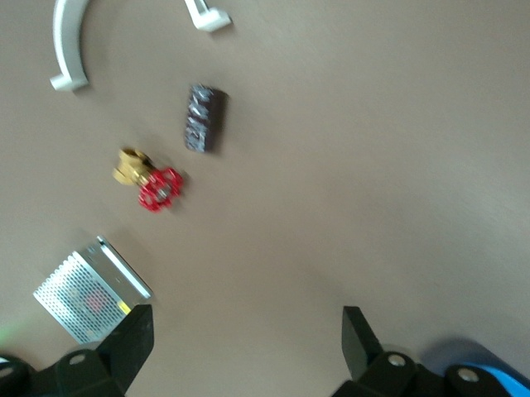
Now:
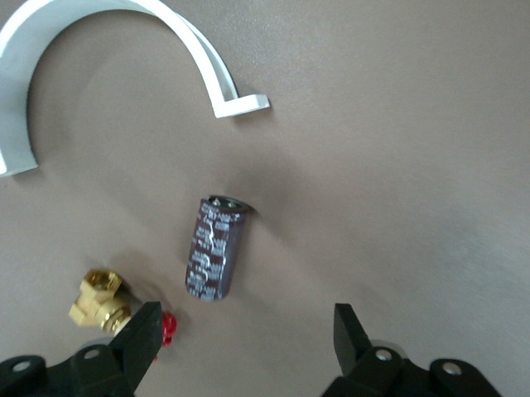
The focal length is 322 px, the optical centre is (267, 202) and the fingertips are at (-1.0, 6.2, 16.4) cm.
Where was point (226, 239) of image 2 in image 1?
[208, 108]
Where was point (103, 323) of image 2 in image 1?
[136, 180]
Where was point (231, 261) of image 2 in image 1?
[213, 125]
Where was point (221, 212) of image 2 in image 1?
[203, 89]
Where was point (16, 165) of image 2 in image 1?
[76, 78]
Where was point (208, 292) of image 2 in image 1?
[200, 146]
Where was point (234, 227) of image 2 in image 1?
[212, 99]
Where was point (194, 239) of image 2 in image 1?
[188, 110]
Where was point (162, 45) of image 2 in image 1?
out of view
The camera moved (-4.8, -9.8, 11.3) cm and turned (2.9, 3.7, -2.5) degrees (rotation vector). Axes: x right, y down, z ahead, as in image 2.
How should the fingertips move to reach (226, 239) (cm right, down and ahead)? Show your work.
Match in image 1: (208, 108)
Lens distortion: small
With the camera's turn undone = (208, 108) rotated by (-2.9, -3.7, 2.5) degrees = (191, 121)
Parallax in y = 121 - 239 = -118 px
Pixels from centre = 121 - 202 = -81 px
Depth = (focal length · move down - pixels from centre · move ahead) / parallax = (322 · (-9.8) - (-81) · 11.3) / (-118) = (-3155.6 - (-915.3)) / (-118) = -2240.3 / (-118) = 19.0 cm
Right of the camera = (x - centre x) · depth / focal length = (226 - 267) · 19.0 / 322 = -2.4 cm
Down from the camera = (y - centre y) · depth / focal length = (239 - 202) · 19.0 / 322 = 2.2 cm
Offset = (right, down, depth) - fingertips = (-2.4, 2.2, 19.0) - (-1.0, 6.2, 16.4) = (-1.4, -4.0, 2.6) cm
Would closing now pinch that exact spot? no
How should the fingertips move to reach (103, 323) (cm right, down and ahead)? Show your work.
Match in image 1: (136, 180)
Lens distortion: small
With the camera's turn undone = (136, 180) rotated by (-2.9, -3.7, 2.5) degrees = (112, 190)
Parallax in y = 190 - 323 = -133 px
Pixels from centre = 190 - 202 = -12 px
Depth = (focal length · move down - pixels from centre · move ahead) / parallax = (322 · (-9.8) - (-12) · 11.3) / (-133) = (-3155.6 - (-135.6)) / (-133) = -3020 / (-133) = 22.7 cm
Right of the camera ≈ -11.7 cm
Down from the camera ≈ 8.7 cm
Offset = (right, down, depth) - fingertips = (-11.7, 8.7, 22.7) - (-1.0, 6.2, 16.4) = (-10.7, 2.5, 6.3) cm
Would closing now pinch that exact spot? no
